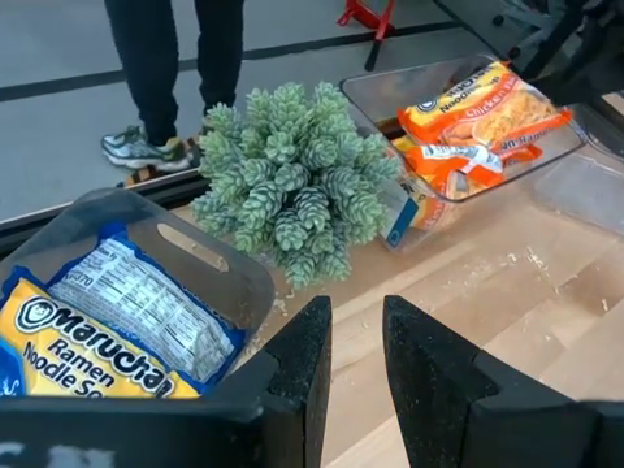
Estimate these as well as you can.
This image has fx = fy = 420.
- Where along the depth axis is the surface at (95, 221), counting from the camera? Round it.
- 28 cm
- what depth is the surface at (82, 300) at
Round it.
- 26 cm
- Along the viewing direction, how far away is the surface at (233, 168)? Round it.
- 29 cm
- In terms of distance from the camera, does the surface at (226, 212) exceed the surface at (198, 185)?
- no
- What distance is there between the surface at (233, 168) and the surface at (605, 362)? Round it.
- 40 cm
- Would you say the surface at (605, 362) or the surface at (152, 108) is farther from the camera?
- the surface at (152, 108)
